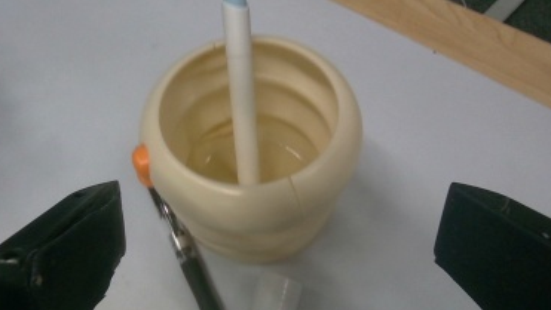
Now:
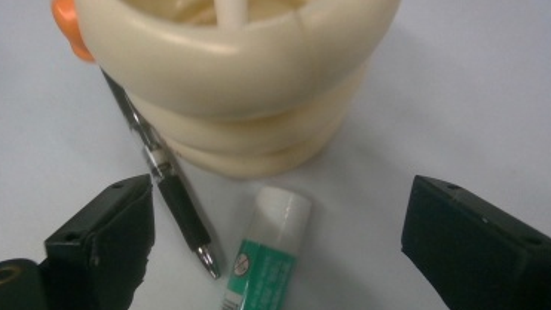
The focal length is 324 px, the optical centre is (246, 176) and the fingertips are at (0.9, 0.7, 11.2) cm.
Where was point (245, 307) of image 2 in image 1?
out of view
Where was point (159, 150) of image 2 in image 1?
[183, 236]
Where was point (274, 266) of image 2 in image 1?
out of view
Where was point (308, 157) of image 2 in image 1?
[300, 247]
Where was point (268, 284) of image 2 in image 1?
out of view
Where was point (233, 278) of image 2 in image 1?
out of view
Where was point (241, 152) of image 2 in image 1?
[249, 249]
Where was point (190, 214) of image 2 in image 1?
[206, 291]
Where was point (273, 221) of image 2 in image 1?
[272, 301]
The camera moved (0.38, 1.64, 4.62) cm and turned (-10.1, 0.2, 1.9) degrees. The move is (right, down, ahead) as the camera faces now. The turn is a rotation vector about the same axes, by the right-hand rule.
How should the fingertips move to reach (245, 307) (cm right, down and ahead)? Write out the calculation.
Same point in image 1: out of view, so can't triangulate
Depth by eye ≈ 12.8 cm
Right of the camera = (x - centre x) · depth / focal length = (245 - 246) · 12.8 / 324 = 0.0 cm
Down from the camera = (y - centre y) · depth / focal length = (307 - 176) · 12.8 / 324 = 5.2 cm
From the fingertips = (right, down, depth) - fingertips = (0.0, 5.2, 12.8) - (0.9, 0.7, 11.2) = (-0.9, 4.5, 1.6) cm
Would closing now pinch that exact spot? no
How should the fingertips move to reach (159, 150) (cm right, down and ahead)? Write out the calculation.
Same point in image 1: (183, 236)
Lens distortion: small
Corrected for the turn = (183, 236) rotated by (10.1, -0.2, -1.9) degrees = (184, 180)
Shift in y = 180 - 150 = 30 px
Pixels from centre = 180 - 176 = 4 px
Depth = (focal length · move down - pixels from centre · move ahead) / shift = (324 · 1.64 - 4 · 4.62) / 30 = (531.36 - 18.48) / 30 = 512.88 / 30 = 17.1 cm
Right of the camera = (x - centre x) · depth / focal length = (159 - 246) · 17.1 / 324 = -4.6 cm
Down from the camera = (y - centre y) · depth / focal length = (150 - 176) · 17.1 / 324 = -1.4 cm
From the fingertips = (right, down, depth) - fingertips = (-4.6, -1.4, 17.1) - (0.9, 0.7, 11.2) = (-5.5, -2.1, 5.9) cm
Would closing now pinch that exact spot? no
